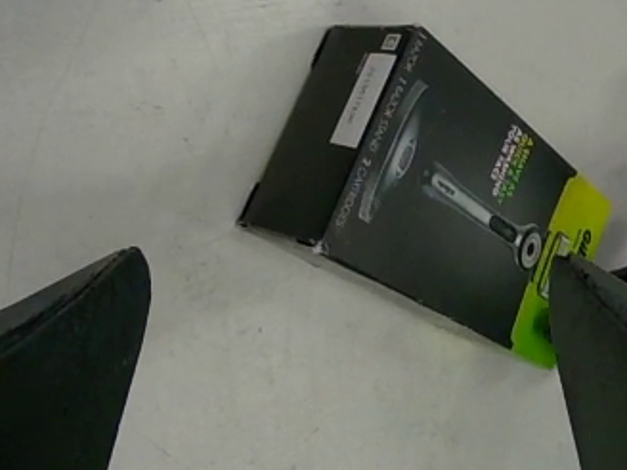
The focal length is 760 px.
Q: Is the lime-ended pack on the left or right of the gripper as seen in the photo?
A: right
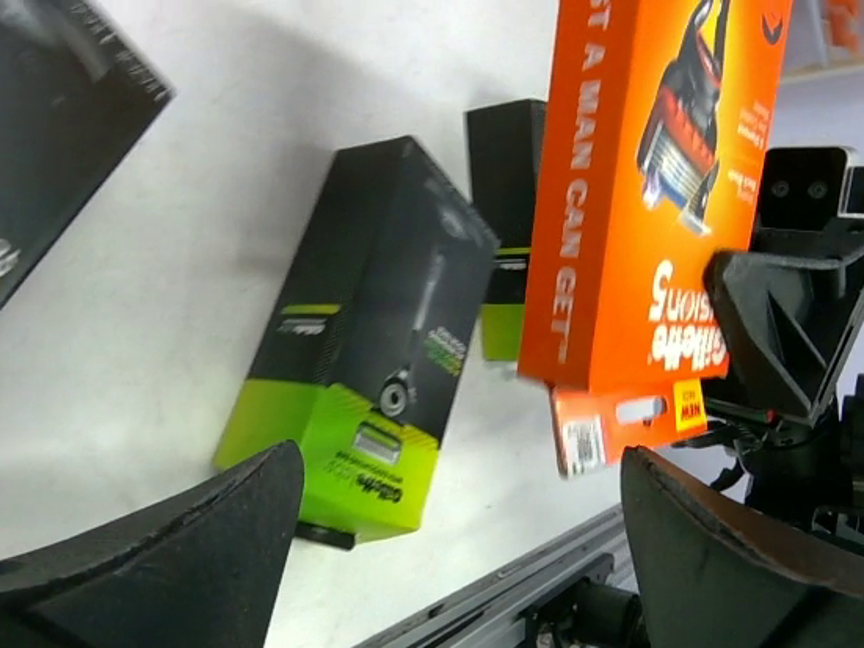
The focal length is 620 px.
Q: Is the orange pack @ x=664, y=85 on the left or right of the gripper as seen in the photo?
A: right
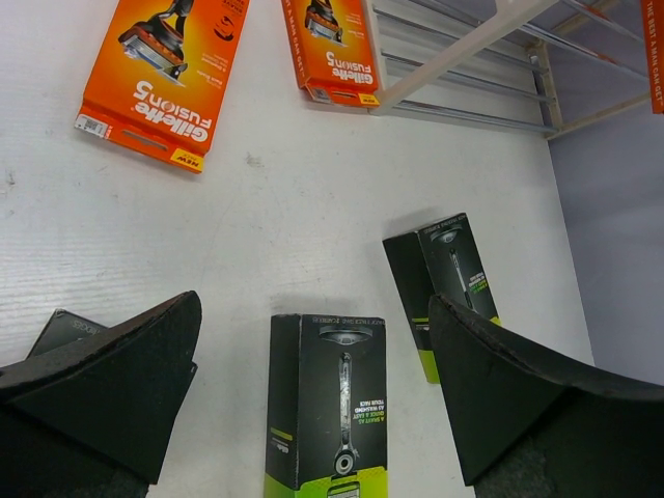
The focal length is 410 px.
Q: Is the orange pack @ x=156, y=88 on the left or right of the gripper as seen in the photo?
A: left
